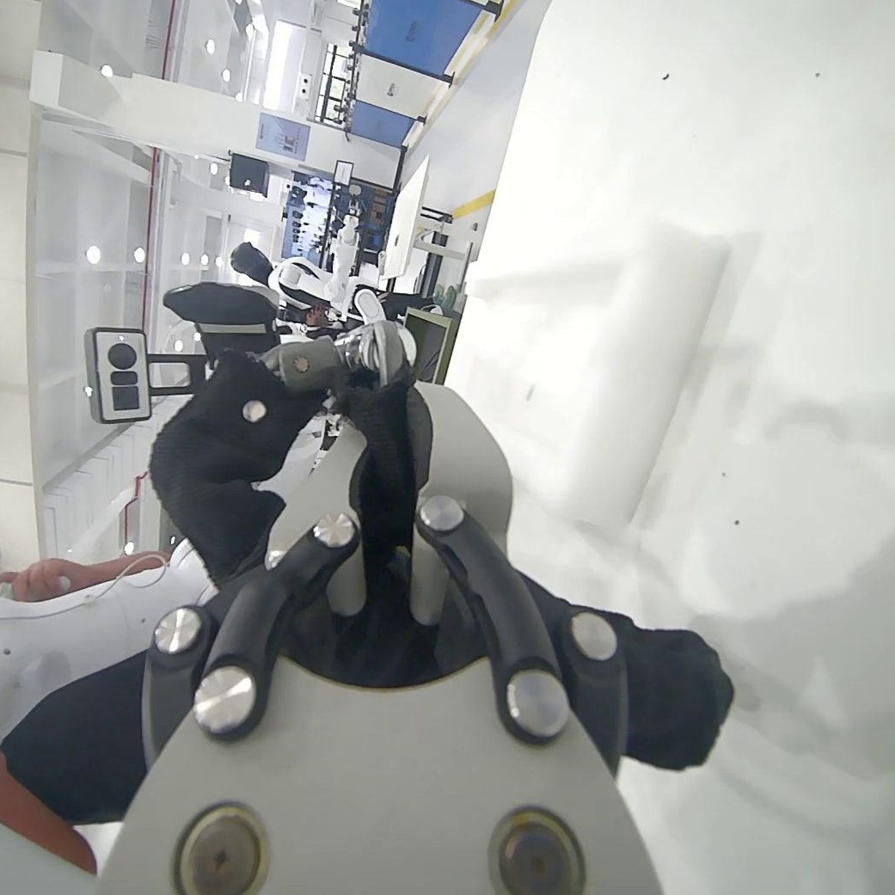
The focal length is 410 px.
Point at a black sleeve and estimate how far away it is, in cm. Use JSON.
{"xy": [207, 461], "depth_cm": 11.0}
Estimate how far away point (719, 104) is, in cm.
21.1
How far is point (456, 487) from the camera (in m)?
0.097
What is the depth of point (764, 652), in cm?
15.5
